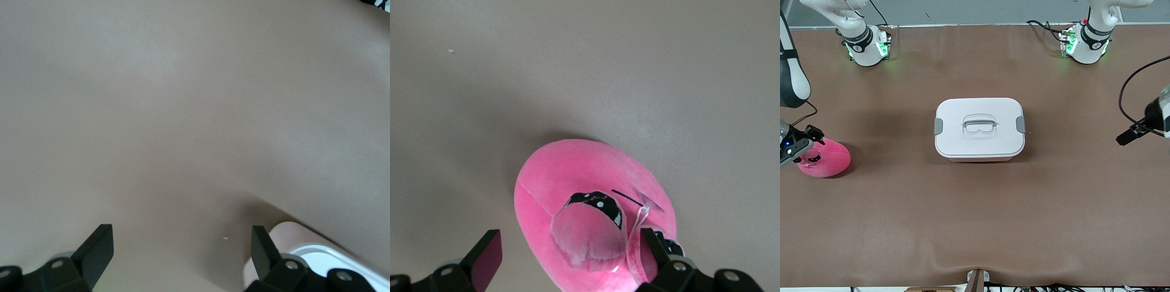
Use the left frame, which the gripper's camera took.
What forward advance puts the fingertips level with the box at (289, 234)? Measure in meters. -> 0.305 m.
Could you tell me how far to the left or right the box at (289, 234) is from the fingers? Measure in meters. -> Right 0.198 m.
